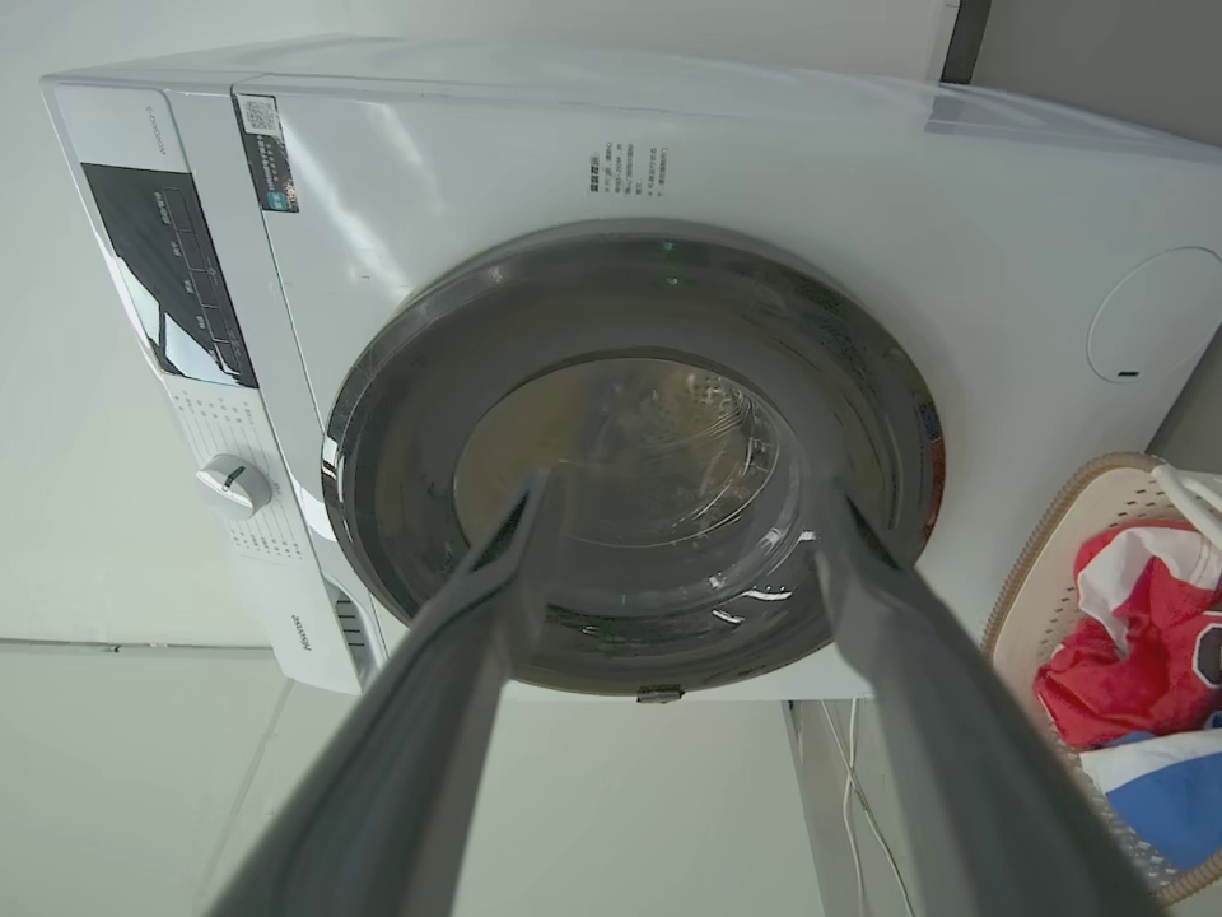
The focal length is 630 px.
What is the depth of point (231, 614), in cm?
144.1
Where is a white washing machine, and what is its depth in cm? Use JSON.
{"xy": [712, 282], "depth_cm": 38.6}
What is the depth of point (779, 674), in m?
0.71
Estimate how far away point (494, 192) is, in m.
0.39
